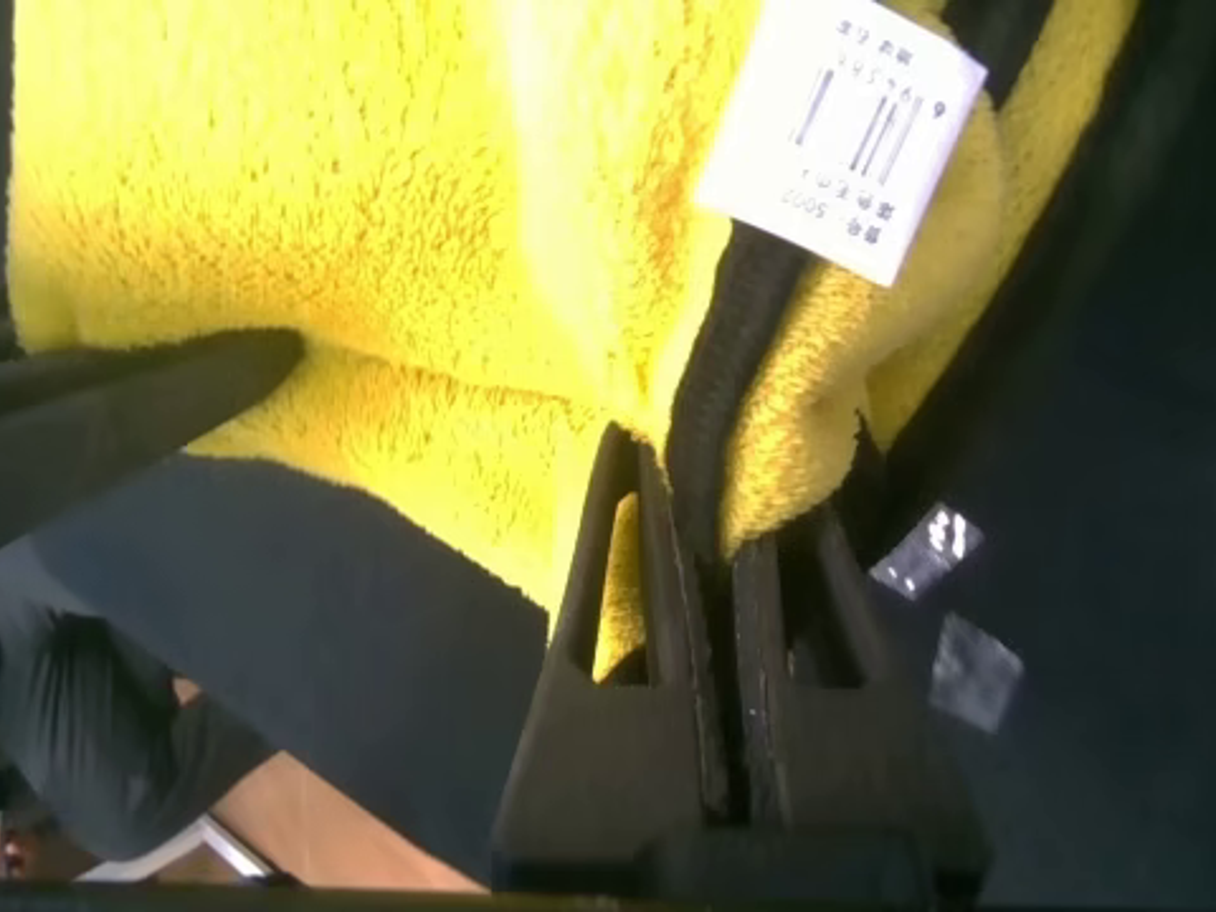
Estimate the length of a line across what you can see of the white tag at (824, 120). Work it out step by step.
True span ≈ 2.2 cm
Edge pixels: (737, 81), (943, 173)
Span in pixels = √((943 - 737)² + (173 - 81)²) = 226 px
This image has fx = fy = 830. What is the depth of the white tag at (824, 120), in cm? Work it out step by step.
Distance from the camera = focal length × true span / span in pixels = 830 × 2.2 / 226 = 8.1 cm
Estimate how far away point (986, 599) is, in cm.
20.8
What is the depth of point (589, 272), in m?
0.096
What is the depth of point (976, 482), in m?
0.203
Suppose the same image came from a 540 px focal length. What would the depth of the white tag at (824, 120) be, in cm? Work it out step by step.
Distance from the camera = focal length × true span / span in pixels = 540 × 2.2 / 226 = 5.3 cm
